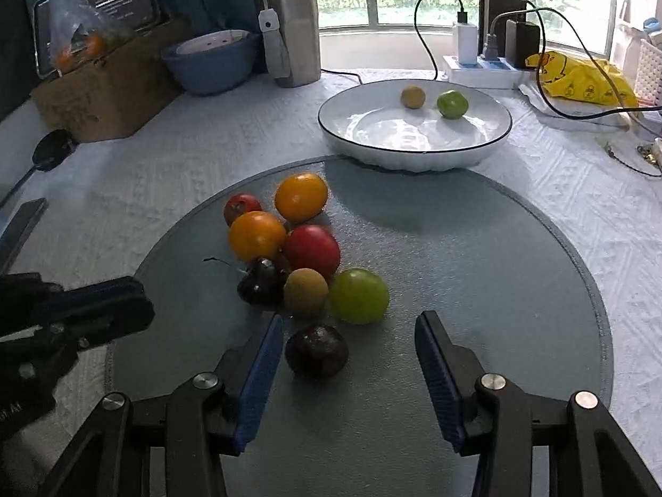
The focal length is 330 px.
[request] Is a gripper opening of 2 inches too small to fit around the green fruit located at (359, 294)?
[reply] no
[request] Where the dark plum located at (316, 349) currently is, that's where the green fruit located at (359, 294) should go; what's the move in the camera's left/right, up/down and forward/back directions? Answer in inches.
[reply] left 0.8 inches / down 0.8 inches / back 0.8 inches
